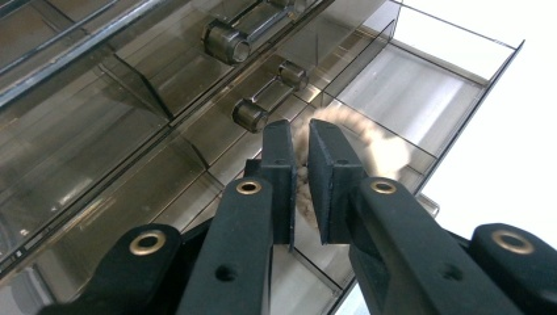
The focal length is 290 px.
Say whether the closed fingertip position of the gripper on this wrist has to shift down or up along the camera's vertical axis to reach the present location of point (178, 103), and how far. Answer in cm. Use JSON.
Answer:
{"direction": "up", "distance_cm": 1.9}

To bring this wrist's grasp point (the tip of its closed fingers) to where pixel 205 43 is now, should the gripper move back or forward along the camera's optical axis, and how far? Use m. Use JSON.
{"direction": "back", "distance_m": 0.030}

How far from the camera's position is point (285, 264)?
0.132m

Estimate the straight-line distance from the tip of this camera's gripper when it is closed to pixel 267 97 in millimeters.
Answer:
32

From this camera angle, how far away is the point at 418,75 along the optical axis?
0.177m

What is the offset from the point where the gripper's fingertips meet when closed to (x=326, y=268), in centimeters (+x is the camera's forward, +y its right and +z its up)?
(1.6, 1.2, -4.8)

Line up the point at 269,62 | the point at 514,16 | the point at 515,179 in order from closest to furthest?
the point at 269,62, the point at 515,179, the point at 514,16

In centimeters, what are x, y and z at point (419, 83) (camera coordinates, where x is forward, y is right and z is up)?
(17.4, 8.7, 4.6)

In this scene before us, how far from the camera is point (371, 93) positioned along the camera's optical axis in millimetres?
176

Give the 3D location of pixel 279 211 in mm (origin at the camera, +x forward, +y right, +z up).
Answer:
(84, 0, -16)

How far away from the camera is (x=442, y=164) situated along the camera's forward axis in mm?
149

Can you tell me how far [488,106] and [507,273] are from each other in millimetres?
143

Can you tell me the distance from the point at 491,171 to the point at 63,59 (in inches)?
6.98

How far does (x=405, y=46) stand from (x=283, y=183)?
0.154 meters

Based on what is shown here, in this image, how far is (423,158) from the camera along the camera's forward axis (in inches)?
5.91

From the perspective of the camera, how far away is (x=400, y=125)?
0.531ft

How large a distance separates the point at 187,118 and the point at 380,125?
11.3 cm

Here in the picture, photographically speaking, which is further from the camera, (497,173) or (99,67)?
(497,173)

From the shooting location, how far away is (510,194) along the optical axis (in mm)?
137

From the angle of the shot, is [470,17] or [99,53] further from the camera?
[470,17]

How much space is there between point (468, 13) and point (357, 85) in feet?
0.347

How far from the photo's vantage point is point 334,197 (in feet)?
0.264

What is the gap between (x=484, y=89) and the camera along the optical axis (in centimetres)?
16.8

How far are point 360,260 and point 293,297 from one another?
6.2 cm

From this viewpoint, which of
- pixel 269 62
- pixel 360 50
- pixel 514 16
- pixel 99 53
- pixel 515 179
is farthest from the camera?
pixel 514 16

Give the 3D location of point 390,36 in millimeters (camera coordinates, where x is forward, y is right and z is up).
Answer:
(185, 73, 79)

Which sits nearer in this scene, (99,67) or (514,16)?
(99,67)
